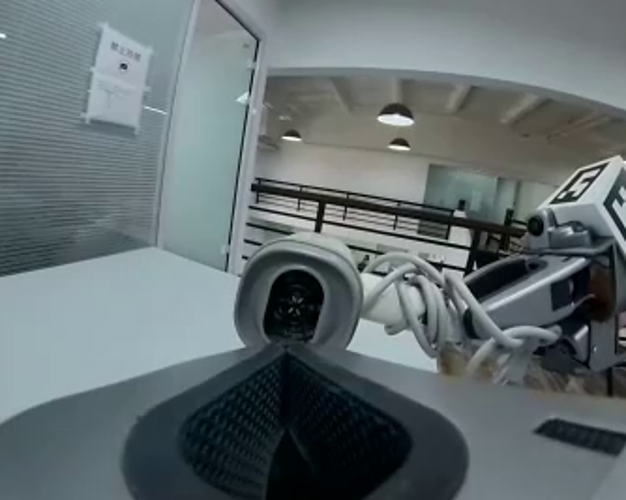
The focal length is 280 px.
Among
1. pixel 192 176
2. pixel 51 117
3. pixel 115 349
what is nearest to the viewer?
pixel 115 349

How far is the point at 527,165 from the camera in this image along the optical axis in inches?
157.02

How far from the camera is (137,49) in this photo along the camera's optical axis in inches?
38.63

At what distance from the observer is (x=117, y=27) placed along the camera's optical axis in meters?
0.84

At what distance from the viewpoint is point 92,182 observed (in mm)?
1008

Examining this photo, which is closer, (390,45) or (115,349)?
(115,349)

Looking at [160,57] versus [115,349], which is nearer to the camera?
[115,349]

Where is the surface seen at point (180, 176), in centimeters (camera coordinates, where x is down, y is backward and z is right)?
(-44.3, -159.6, -82.0)

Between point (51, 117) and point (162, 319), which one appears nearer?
point (162, 319)

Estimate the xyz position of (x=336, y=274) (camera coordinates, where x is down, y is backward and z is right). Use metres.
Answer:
(0.012, -0.140, 0.011)

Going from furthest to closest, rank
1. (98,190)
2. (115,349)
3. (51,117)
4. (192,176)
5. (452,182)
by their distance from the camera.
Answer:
(452,182), (192,176), (98,190), (51,117), (115,349)

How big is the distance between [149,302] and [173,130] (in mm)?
1203

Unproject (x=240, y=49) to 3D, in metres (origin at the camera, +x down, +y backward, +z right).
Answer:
(-1.517, -1.768, -0.530)

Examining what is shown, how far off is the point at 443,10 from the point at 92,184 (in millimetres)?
2579

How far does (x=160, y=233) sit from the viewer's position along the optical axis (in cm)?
149.3

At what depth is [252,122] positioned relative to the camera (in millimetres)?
2135

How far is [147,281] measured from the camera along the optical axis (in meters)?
0.67

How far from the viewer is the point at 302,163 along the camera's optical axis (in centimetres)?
487.3

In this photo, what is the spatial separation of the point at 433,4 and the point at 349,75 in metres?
0.89

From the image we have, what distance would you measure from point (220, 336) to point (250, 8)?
2283mm

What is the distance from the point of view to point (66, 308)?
0.45 meters

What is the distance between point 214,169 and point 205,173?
107 millimetres

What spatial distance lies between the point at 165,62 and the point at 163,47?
0.08m
